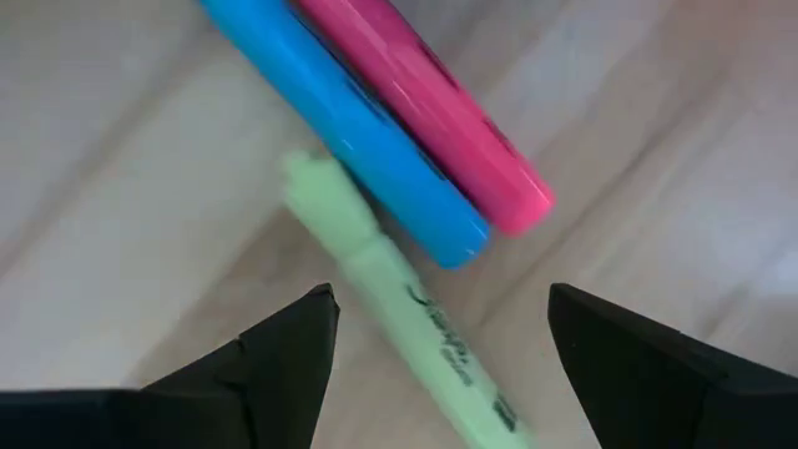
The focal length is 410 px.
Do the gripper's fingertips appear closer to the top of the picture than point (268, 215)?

no

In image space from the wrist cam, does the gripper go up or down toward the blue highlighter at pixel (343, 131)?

up

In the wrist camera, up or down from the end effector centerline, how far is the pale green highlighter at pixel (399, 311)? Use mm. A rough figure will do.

5 down

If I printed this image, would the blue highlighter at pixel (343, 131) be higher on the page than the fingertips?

yes

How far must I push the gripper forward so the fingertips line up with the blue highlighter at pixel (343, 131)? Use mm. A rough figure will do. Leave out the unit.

6

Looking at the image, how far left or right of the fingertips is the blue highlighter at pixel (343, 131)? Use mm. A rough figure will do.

25 left

